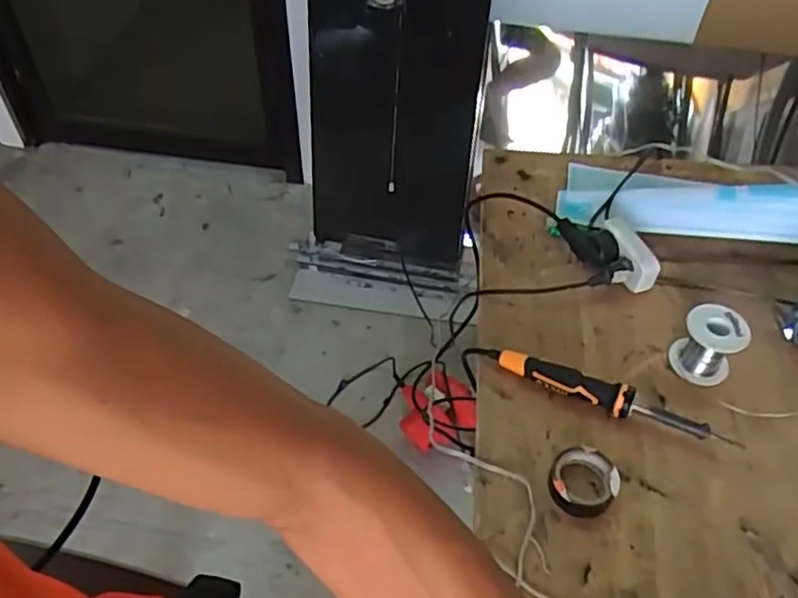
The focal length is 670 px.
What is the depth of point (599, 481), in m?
0.536
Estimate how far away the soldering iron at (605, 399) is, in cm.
59.9
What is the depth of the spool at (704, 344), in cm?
62.1
